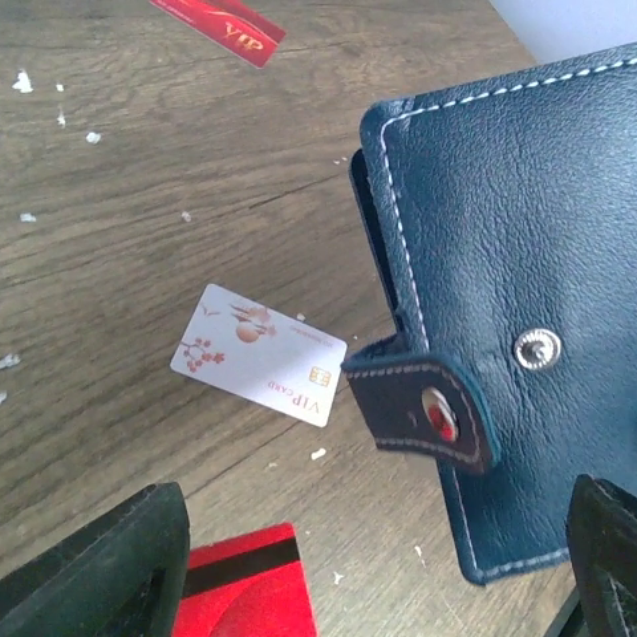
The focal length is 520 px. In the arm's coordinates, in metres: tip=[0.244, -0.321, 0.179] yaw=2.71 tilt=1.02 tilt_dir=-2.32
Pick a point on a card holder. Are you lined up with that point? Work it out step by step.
Card holder: at (551, 209)
Spot straight below the gripper: (202, 569)
Error right in the image ≈ 0.016 m
Error up in the image ≈ 0.049 m
Image right, in the arm's axes = (cos(yaw), sin(yaw)) = (cos(2.71), sin(2.71)) = (-0.908, 0.418)
Image up, in the arm's axes = (-sin(yaw), cos(yaw)) = (-0.418, -0.908)
Move = error right * image right + error up * image up = 0.016 * (-0.908, 0.418) + 0.049 * (-0.418, -0.908) = (-0.035, -0.038) m
New position = tip + move = (0.244, -0.321) + (-0.035, -0.038) = (0.209, -0.359) m
Distance to move = sqrt((-0.035)^2 + (-0.038)^2) = 0.052 m
Lined up (within 0.02 m)? 0.052 >= 0.02, so no
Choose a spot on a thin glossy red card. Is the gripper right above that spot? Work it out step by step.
Thin glossy red card: at (244, 583)
Spot straight below the gripper: (202, 569)
Error right in the image ≈ 0.019 m
Error up in the image ≈ -0.005 m
Image right, in the arm's axes = (cos(yaw), sin(yaw)) = (cos(2.71), sin(2.71)) = (-0.908, 0.418)
Image up, in the arm's axes = (-sin(yaw), cos(yaw)) = (-0.418, -0.908)
Move = error right * image right + error up * image up = 0.019 * (-0.908, 0.418) + (-0.005) * (-0.418, -0.908) = (-0.015, 0.012) m
New position = tip + move = (0.244, -0.321) + (-0.015, 0.012) = (0.229, -0.309) m
Distance to move = sqrt((-0.015)^2 + 0.012^2) = 0.019 m
Lined up (within 0.02 m)? 0.019 < 0.02, so yes
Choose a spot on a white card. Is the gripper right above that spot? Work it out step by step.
White card: at (242, 348)
Spot straight below the gripper: (202, 569)
Error right in the image ≈ 0.003 m
Error up in the image ≈ 0.107 m
Image right, in the arm's axes = (cos(yaw), sin(yaw)) = (cos(2.71), sin(2.71)) = (-0.908, 0.418)
Image up, in the arm's axes = (-sin(yaw), cos(yaw)) = (-0.418, -0.908)
Move = error right * image right + error up * image up = 0.003 * (-0.908, 0.418) + 0.107 * (-0.418, -0.908) = (-0.047, -0.096) m
New position = tip + move = (0.244, -0.321) + (-0.047, -0.096) = (0.197, -0.417) m
Distance to move = sqrt((-0.047)^2 + (-0.096)^2) = 0.107 m
Lined up (within 0.02 m)? 0.107 >= 0.02, so no
